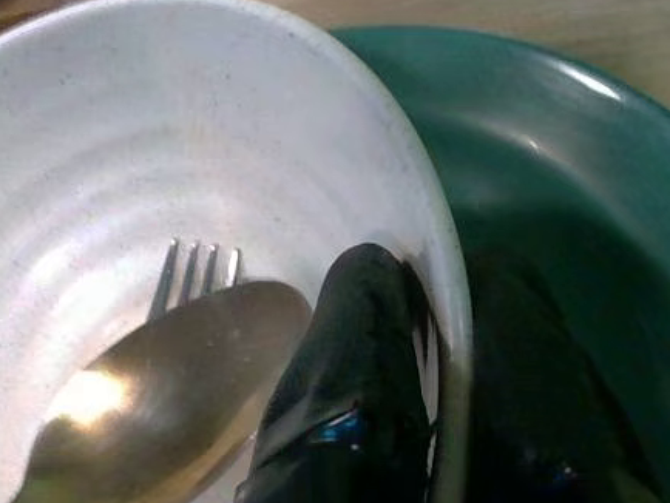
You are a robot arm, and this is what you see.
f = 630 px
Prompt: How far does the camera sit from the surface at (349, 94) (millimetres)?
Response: 95 mm

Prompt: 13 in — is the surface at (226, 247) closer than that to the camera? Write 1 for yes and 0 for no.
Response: 1

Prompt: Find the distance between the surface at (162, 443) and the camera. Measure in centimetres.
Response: 11.9 cm

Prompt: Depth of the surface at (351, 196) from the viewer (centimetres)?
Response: 11.3 cm

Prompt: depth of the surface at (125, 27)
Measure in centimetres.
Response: 12.8 cm

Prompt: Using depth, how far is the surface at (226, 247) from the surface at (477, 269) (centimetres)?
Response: 8.3 cm

